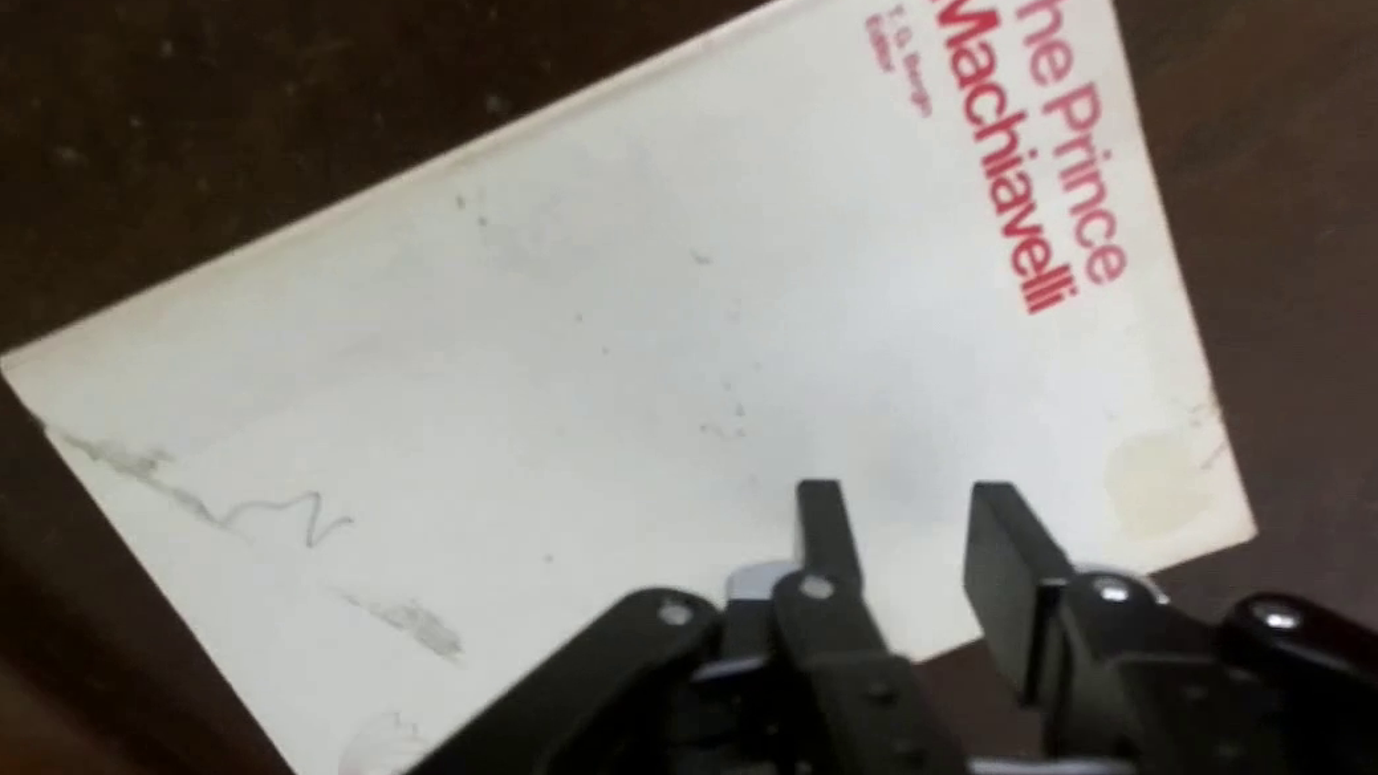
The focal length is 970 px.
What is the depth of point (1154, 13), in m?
0.16
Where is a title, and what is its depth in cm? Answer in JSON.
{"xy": [1000, 109], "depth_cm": 16.7}
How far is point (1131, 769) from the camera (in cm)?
9.8
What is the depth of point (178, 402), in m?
0.17
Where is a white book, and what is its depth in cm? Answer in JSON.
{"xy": [470, 414], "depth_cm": 17.6}
